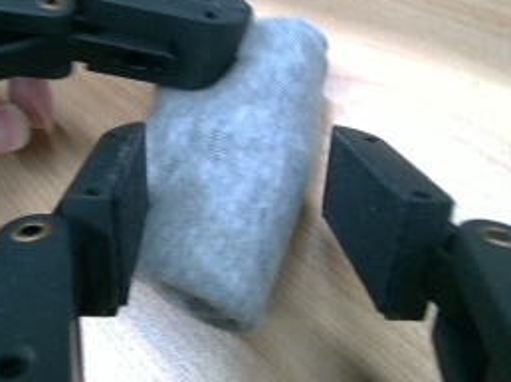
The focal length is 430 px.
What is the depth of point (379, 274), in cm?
7.1
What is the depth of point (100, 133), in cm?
15.7
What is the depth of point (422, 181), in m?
0.070
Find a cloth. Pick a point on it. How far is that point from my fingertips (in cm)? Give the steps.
Where the fingertips would meet: pixel (235, 169), depth ≈ 11.2 cm
Cloth: pixel (248, 135), depth ≈ 9.1 cm
Ahead = object depth − fingertip depth = 9.1 − 11.2 = -2.1 cm
Right of the fingertips ≈ 0.1 cm
Down from the fingertips ≈ -0.8 cm
Total distance = √(ahead² + right² + down²) = √((-2.1)² + 0.1² + (-0.8)²) = 2.2 cm
